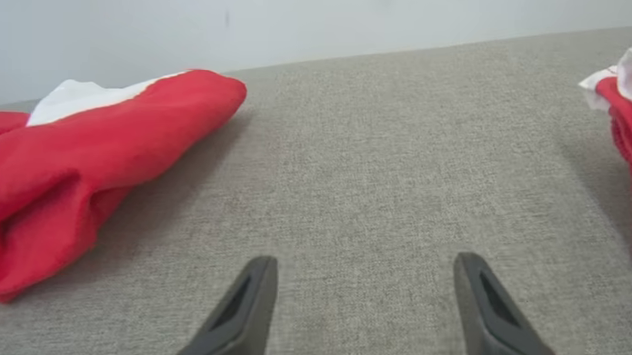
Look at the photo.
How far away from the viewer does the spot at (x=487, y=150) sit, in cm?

21.3 cm.

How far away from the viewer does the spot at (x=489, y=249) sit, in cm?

16.2 cm.

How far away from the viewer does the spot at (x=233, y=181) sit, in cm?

22.7 cm.

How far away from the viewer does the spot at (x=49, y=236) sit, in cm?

17.8 cm.

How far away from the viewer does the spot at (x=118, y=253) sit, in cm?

19.6 cm.

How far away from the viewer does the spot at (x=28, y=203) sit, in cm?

18.7 cm.

